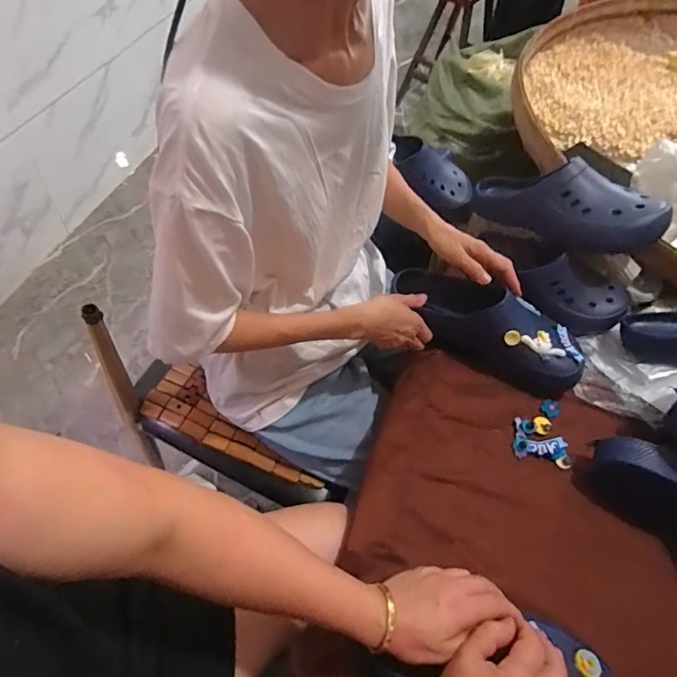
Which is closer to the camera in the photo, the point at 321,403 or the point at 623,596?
the point at 623,596

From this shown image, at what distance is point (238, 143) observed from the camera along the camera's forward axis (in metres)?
0.409

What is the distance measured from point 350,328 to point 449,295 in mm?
181

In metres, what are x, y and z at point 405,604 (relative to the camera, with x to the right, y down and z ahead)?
(0.062, 0.245, 0.435)

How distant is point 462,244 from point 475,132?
3.789 feet

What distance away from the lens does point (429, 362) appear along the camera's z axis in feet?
2.289

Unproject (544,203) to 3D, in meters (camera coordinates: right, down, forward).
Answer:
(0.314, -0.206, 0.719)

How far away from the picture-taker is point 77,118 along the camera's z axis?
151.8 cm

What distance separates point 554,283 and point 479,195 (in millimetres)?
193

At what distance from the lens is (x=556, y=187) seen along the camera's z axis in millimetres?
700

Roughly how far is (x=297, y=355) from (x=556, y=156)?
598 millimetres

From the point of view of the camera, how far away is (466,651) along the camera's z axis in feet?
1.358

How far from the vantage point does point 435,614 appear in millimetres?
425

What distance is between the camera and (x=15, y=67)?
1277 mm

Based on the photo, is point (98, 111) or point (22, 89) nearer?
point (22, 89)

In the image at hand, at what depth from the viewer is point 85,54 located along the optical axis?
148.0cm

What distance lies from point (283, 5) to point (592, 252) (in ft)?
1.810

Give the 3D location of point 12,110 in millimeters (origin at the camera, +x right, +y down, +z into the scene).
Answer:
(-895, -627, 1297)

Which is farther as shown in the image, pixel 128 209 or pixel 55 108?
pixel 128 209

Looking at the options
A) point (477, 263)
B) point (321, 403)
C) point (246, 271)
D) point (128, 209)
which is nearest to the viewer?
point (246, 271)

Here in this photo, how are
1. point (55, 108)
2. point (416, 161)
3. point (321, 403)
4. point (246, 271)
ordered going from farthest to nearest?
point (55, 108) > point (416, 161) > point (321, 403) > point (246, 271)

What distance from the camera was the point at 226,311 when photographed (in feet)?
1.775

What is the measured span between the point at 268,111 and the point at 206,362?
404 mm
